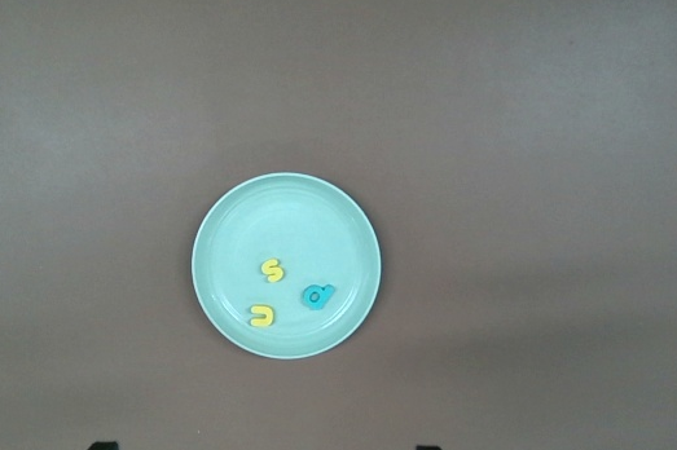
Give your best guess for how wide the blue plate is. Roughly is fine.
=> roughly 20 centimetres
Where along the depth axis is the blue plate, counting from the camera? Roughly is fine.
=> roughly 54 centimetres
